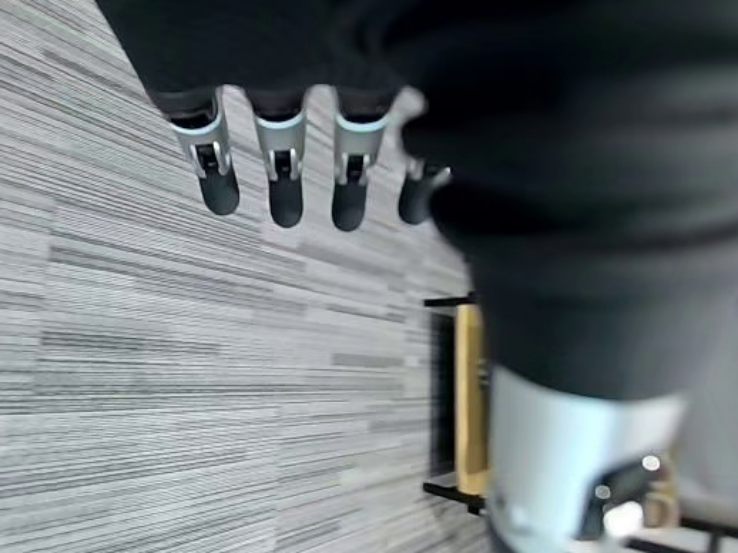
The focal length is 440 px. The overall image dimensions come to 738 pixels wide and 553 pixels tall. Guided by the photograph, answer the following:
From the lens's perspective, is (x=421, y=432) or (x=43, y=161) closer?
(x=43, y=161)

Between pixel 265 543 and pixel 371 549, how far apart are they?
0.34 m

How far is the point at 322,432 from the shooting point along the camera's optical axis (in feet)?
3.17

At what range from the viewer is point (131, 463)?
65.4 cm

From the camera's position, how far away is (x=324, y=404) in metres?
0.97

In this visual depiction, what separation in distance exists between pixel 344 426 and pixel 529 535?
3.073 feet

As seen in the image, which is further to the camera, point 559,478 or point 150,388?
point 150,388

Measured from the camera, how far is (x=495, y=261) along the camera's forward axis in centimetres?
7.5

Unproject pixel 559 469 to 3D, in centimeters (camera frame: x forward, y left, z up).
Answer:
(10.6, -4.5, -4.6)

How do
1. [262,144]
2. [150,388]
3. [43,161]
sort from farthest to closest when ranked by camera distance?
[150,388]
[43,161]
[262,144]

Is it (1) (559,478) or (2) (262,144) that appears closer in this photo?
(1) (559,478)

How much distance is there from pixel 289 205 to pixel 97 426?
0.62 meters

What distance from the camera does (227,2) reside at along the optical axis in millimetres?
69

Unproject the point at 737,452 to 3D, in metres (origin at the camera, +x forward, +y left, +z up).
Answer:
(1.063, -0.864, -0.415)

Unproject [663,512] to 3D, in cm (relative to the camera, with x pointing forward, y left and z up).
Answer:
(106.0, -69.4, -55.8)

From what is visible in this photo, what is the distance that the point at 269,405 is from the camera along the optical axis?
0.86 meters

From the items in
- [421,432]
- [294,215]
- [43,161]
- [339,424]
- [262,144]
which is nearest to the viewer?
[262,144]

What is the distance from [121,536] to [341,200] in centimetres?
72.4

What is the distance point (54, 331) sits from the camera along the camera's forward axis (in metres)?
0.59

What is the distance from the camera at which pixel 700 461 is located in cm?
110.6

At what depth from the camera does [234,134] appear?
33.20 inches

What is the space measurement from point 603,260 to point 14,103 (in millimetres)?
742

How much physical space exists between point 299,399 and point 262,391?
101mm
